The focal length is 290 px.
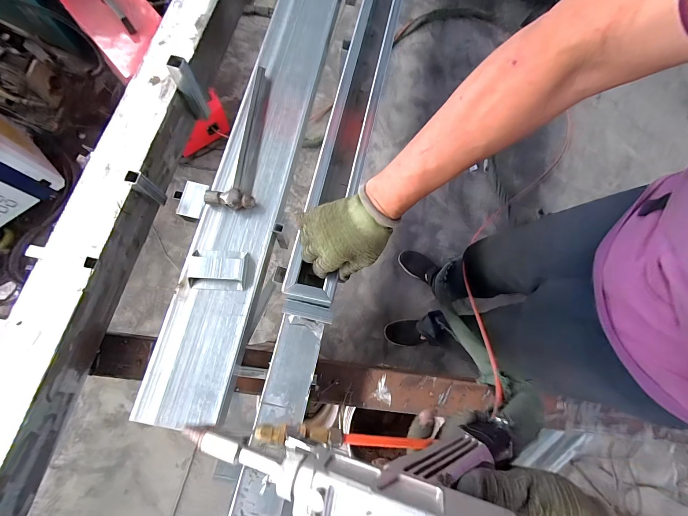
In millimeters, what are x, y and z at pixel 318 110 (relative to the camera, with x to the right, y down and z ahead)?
(-132, -760, 1514)

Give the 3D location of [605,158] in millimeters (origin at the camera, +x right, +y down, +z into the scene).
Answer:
(1381, -527, 1555)

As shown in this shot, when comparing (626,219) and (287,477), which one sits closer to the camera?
(287,477)

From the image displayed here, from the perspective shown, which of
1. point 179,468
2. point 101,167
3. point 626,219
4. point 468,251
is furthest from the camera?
point 179,468

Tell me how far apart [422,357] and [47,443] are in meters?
1.16

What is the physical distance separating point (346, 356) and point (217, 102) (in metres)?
1.19

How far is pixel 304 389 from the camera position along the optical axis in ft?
1.68

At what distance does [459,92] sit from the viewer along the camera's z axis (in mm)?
312

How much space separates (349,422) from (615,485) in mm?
1222

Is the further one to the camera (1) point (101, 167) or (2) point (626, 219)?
(1) point (101, 167)

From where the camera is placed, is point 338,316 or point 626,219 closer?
point 626,219

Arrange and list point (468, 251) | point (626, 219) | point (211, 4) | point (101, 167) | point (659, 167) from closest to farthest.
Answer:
point (626, 219), point (101, 167), point (211, 4), point (468, 251), point (659, 167)

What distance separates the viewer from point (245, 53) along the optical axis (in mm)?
1486

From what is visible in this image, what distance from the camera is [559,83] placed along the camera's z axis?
27.7 cm

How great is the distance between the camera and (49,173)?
111.4cm

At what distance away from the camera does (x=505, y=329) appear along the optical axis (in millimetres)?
684

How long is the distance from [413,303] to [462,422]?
1060 mm

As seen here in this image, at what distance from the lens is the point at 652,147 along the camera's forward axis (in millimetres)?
1593

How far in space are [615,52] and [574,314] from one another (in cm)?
39.5

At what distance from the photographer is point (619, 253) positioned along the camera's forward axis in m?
0.43

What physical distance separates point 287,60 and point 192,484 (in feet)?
4.65

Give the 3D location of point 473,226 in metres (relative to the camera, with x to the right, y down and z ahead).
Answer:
(0.634, -0.157, 1.445)

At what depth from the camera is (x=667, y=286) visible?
13.33 inches
